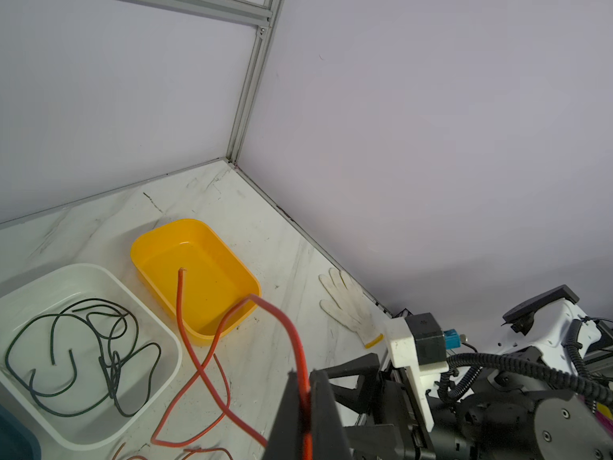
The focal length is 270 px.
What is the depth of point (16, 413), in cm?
34.4
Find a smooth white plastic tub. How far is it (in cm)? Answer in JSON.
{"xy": [75, 283], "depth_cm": 44.7}
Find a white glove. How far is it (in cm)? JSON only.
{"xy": [351, 313], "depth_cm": 70.4}
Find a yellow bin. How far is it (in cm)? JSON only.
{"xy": [181, 244], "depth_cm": 60.5}
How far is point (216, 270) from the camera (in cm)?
60.8
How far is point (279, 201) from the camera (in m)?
0.909
